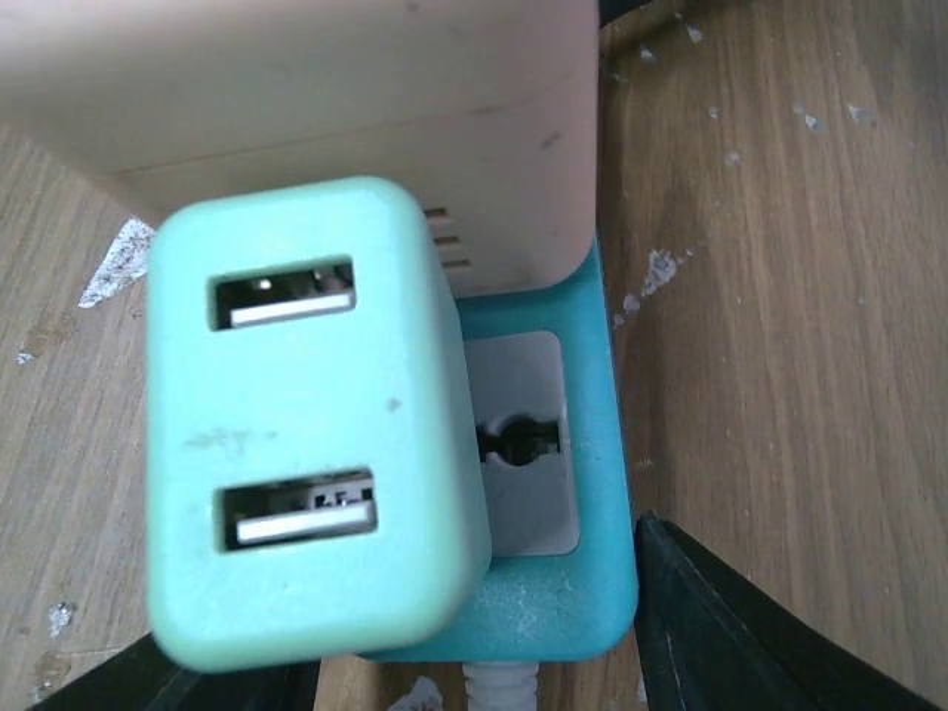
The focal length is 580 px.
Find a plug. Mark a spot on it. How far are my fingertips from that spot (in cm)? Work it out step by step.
Where the fingertips would meet: at (479, 557), depth ~ 9.6 cm
Plug: at (317, 510), depth ~ 4.9 cm
Ahead = object depth - fingertip depth = 4.9 - 9.6 = -4.7 cm
Right of the fingertips ~ -1.4 cm
Down from the fingertips ~ -2.0 cm
Total distance = sqrt(ahead**2 + right**2 + down**2) = sqrt((-4.7)**2 + (-1.4)**2 + (-2.0)**2) = 5.3 cm
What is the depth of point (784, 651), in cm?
5.6
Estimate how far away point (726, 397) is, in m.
0.136
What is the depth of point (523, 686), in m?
0.092
